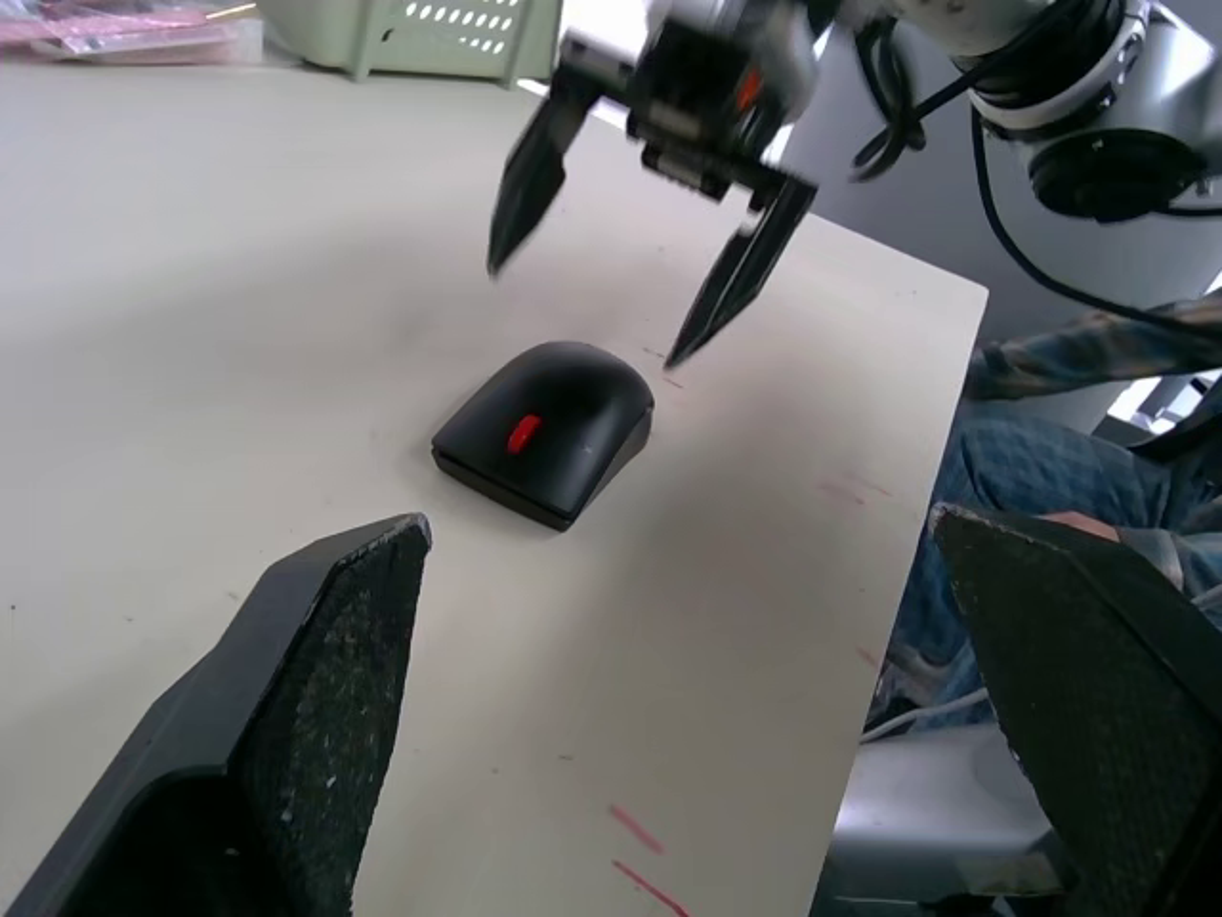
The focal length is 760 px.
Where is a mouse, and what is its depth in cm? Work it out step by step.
Location: (545, 434)
Edges: (492, 377), (606, 482)
Apparent span = √((606 − 492)² + (482 − 377)²) = 155 px
True span ≈ 5.7 cm
Distance from the camera = focal length × true span ÷ apparent span = 760 × 5.7 ÷ 155 = 27.9 cm
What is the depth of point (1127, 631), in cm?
6.7
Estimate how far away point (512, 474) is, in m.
0.256
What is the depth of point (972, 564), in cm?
9.4
